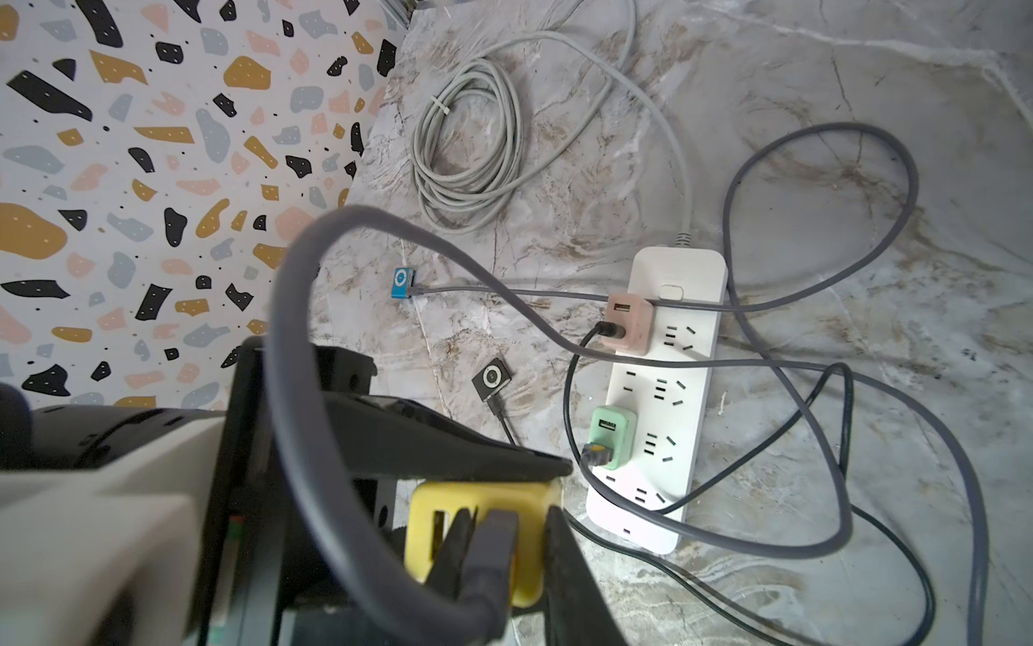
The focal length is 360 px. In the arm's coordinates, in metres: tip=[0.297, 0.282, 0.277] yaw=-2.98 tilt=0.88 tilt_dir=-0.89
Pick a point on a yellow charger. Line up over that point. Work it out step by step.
Yellow charger: at (475, 498)
Going straight down, the gripper lands at: (661, 462)
Gap right in the picture ≈ -0.009 m
Gap up in the picture ≈ 0.006 m (measured in the arm's xy plane; from this camera angle, the point appears below the landing spot)
Picture right, in the arm's axes = (cos(yaw), sin(yaw)) = (cos(-2.98), sin(-2.98)) = (-0.987, -0.161)
Picture up, in the arm's axes = (-sin(yaw), cos(yaw)) = (0.161, -0.987)
Move = gap right · picture right + gap up · picture up = -0.009 · (-0.987, -0.161) + 0.006 · (0.161, -0.987) = (0.010, -0.004) m
New position = tip + move = (0.297, 0.282) + (0.010, -0.004) = (0.307, 0.278) m
Distance to move = √(0.010² + (-0.004)²) = 0.011 m
Lined up before moving (within 0.02 m)? 0.011 < 0.02, so yes
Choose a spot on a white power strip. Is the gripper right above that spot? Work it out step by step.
White power strip: at (665, 402)
Going straight down, the gripper lands at: (661, 462)
Gap right in the picture ≈ 0.007 m
Gap up in the picture ≈ 0.042 m
Picture right, in the arm's axes = (cos(yaw), sin(yaw)) = (cos(-2.98), sin(-2.98)) = (-0.987, -0.161)
Picture up, in the arm's axes = (-sin(yaw), cos(yaw)) = (0.161, -0.987)
Move = gap right · picture right + gap up · picture up = 0.007 · (-0.987, -0.161) + 0.042 · (0.161, -0.987) = (0.000, -0.043) m
New position = tip + move = (0.297, 0.282) + (0.000, -0.043) = (0.297, 0.239) m
Distance to move = √(0.000² + (-0.043)²) = 0.043 m
Lined up (within 0.02 m)? 0.043 ≥ 0.02, so no
